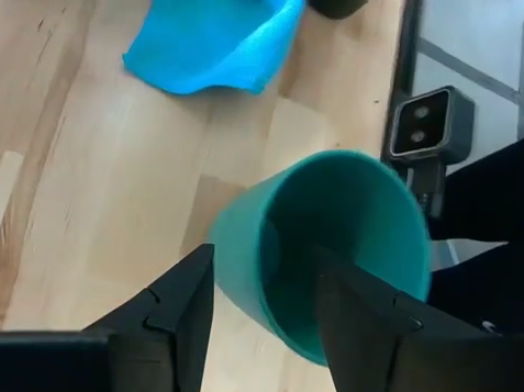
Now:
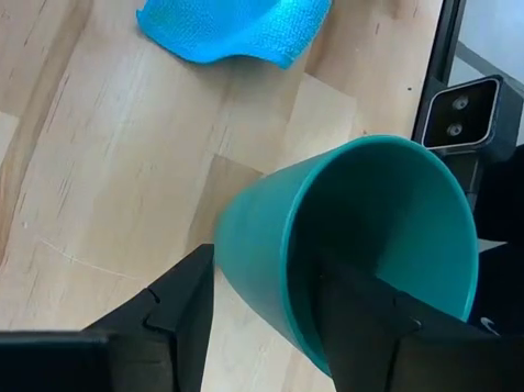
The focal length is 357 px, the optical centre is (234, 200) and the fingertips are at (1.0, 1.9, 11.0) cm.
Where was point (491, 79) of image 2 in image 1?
[444, 90]
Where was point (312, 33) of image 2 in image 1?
[280, 62]
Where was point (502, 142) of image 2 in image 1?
[458, 145]
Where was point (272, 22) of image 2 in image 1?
[243, 55]
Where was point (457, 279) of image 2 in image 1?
[414, 275]
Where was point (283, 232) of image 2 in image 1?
[254, 241]
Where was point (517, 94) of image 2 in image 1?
[472, 102]
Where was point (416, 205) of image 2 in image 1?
[374, 208]
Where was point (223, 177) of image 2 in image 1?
[210, 194]
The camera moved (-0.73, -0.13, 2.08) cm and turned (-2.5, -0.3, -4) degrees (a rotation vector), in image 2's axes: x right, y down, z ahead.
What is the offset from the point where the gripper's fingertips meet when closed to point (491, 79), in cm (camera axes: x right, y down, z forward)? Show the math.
In image 1: (444, 90)
Lens distortion: small
Without the rotation = (444, 90) rotated by (2.5, 0.3, 4) degrees = (457, 88)
Disparity in x = 457 - 491 = -34 px
Pixels from centre = 457 - 234 = 223 px
Depth = (focal length * move right - pixels from centre * move ahead) / disparity = (357 * (-0.73) - 223 * 2.08) / (-34) = (-260.61 - 463.84) / (-34) = -724.45 / (-34) = 21.3 cm
Right of the camera ~ 15.6 cm
Down from the camera ~ -7.3 cm
Offset = (right, down, depth) - fingertips = (15.6, -7.3, 21.3) - (1.0, 1.9, 11.0) = (14.6, -9.2, 10.3) cm
Between the fingers? no
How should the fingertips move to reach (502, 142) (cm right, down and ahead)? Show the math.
In image 1: (458, 145)
Lens distortion: small
Without the rotation = (458, 145) rotated by (2.5, 0.3, 4) degrees = (466, 145)
Disparity in x = 466 - 502 = -36 px
Pixels from centre = 466 - 234 = 232 px
Depth = (focal length * move right - pixels from centre * move ahead) / disparity = (357 * (-0.73) - 232 * 2.08) / (-36) = (-260.61 - 482.56) / (-36) = -743.17 / (-36) = 20.6 cm
Right of the camera ~ 15.7 cm
Down from the camera ~ -3.4 cm
Offset = (right, down, depth) - fingertips = (15.7, -3.4, 20.6) - (1.0, 1.9, 11.0) = (14.7, -5.3, 9.6) cm
Between the fingers? no
